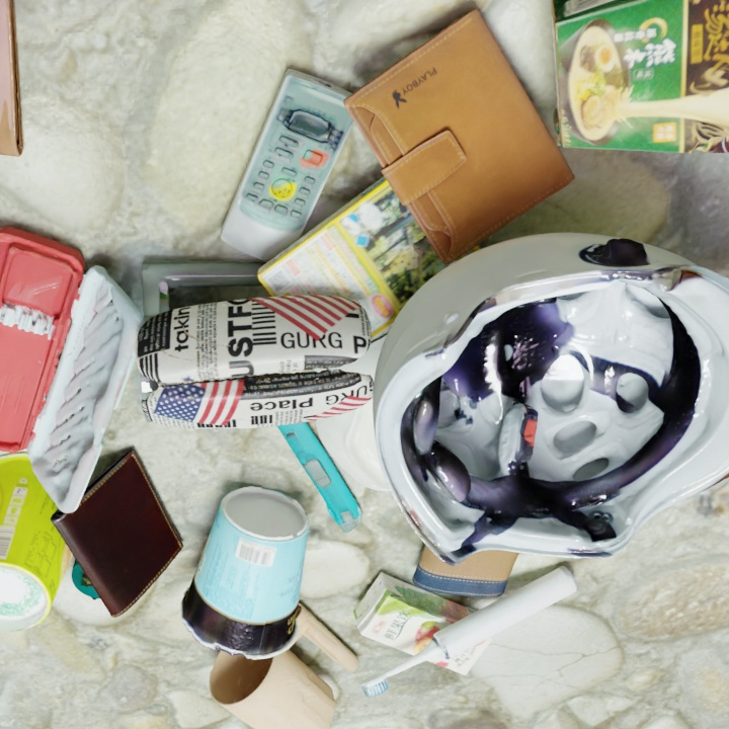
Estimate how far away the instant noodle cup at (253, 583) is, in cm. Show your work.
Edges: (247, 485), (247, 658)
True size parallel to the image plane ≈ 15.3 cm
Size in the image = 658 - 485 = 173 px
Focal length ≈ 930 px
Distance from the camera = focal length * true size / size in the image = 930 * 15.3 / 173 = 82.2 cm
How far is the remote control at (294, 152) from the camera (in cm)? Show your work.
Edges: (327, 81), (253, 257)
True size parallel to the image plane ≈ 13.5 cm
Size in the image = sqrt((327 - 253)^2 + (257 - 81)^2) = 191 px
Distance from the camera = focal length * true size / size in the image = 930 * 13.5 / 191 = 65.7 cm
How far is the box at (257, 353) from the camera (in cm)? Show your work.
Edges: (140, 372), (376, 354)
True size parallel to the image plane ≈ 16.6 cm
Size in the image = sqrt((376 - 140)^2 + (372 - 354)^2) = 237 px
Distance from the camera = focal length * true size / size in the image = 930 * 16.6 / 237 = 65.1 cm
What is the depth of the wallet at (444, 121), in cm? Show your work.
Edges: (409, 54), (517, 218)
True size parallel to the image plane ≈ 13.0 cm
Size in the image = sqrt((517 - 409)^2 + (218 - 54)^2) = 196 px
Distance from the camera = focal length * true size / size in the image = 930 * 13.0 / 196 = 61.7 cm
